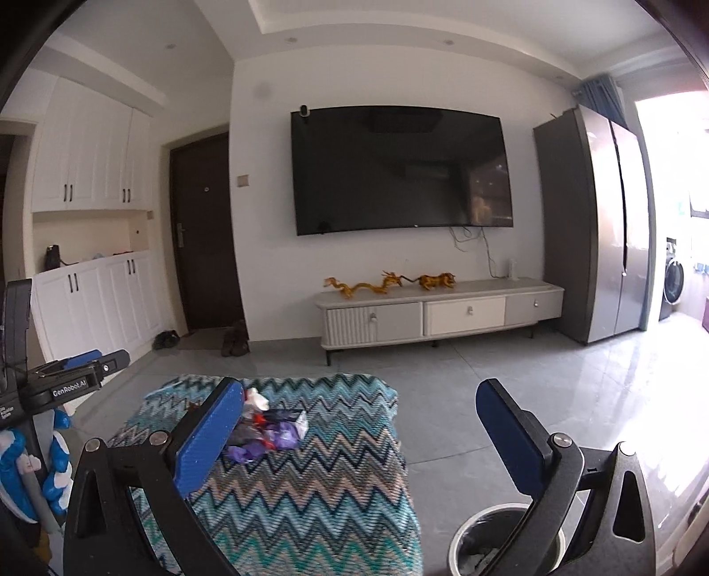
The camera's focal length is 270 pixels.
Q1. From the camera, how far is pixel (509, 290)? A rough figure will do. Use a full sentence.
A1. Seen from the camera, pixel (509, 290) lies at a depth of 1.7 m.

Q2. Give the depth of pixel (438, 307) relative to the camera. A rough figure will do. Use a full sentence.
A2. Pixel (438, 307) appears at a camera distance of 1.6 m.

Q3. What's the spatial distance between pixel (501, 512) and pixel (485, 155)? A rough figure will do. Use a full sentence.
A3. The segment joining pixel (501, 512) and pixel (485, 155) has a length of 2.1 m.

